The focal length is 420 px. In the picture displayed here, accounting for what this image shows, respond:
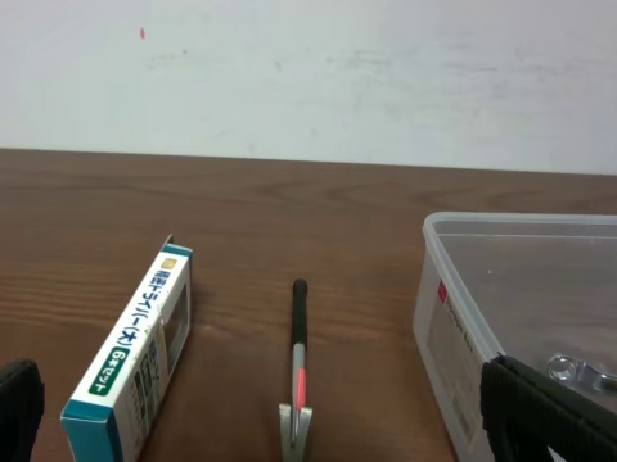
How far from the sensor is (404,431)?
0.267m

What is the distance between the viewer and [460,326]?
22.9 cm

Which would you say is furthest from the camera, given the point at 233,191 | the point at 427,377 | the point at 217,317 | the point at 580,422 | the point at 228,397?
the point at 233,191

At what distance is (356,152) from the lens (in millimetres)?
602

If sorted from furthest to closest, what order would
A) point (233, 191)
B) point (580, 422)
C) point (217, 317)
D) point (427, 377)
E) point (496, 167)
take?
point (496, 167), point (233, 191), point (217, 317), point (427, 377), point (580, 422)

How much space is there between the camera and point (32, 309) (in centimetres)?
32.8

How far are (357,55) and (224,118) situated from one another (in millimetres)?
194

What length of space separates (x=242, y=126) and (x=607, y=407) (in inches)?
19.18

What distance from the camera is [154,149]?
0.598m

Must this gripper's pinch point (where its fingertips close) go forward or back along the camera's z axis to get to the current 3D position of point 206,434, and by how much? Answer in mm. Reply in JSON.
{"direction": "forward", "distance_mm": 158}

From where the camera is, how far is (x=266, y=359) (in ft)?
1.002

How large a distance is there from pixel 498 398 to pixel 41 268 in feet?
1.332

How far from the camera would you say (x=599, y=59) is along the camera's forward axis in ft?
1.745

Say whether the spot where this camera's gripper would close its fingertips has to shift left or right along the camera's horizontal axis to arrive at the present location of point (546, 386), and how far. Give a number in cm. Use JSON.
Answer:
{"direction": "right", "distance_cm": 5.1}

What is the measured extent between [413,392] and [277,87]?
41.0 centimetres

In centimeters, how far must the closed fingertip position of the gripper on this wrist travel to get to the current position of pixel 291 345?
22.8

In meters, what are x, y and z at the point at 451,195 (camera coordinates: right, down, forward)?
(0.182, -0.045, 0.549)

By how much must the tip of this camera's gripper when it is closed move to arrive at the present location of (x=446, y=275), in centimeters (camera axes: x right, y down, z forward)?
(8.5, -0.9, 14.5)

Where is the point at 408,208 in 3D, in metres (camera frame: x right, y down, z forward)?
(0.118, -0.027, 0.513)

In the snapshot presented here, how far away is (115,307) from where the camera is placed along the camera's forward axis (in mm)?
338

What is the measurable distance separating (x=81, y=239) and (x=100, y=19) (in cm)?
28.5

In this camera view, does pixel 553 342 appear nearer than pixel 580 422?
No

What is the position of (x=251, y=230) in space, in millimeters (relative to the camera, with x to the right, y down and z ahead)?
(-63, -1, 453)

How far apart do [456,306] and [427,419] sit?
0.098 m

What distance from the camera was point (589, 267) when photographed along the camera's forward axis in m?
0.339

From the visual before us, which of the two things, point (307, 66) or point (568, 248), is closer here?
point (568, 248)

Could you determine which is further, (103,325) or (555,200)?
(555,200)
